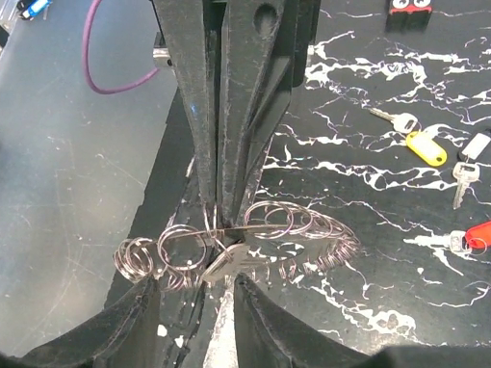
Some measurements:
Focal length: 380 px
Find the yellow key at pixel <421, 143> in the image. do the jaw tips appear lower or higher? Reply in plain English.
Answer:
In the image, the jaw tips appear lower than the yellow key at pixel <421, 143>.
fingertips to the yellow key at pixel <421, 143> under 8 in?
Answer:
No.
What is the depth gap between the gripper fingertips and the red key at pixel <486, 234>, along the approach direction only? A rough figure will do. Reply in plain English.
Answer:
The along-axis distance from the fingertips to the red key at pixel <486, 234> works out to 0.17 m.
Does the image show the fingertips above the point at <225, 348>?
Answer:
Yes.
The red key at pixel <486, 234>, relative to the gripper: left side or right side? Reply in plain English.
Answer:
To bring the tool in line with the red key at pixel <486, 234>, nudge it right.
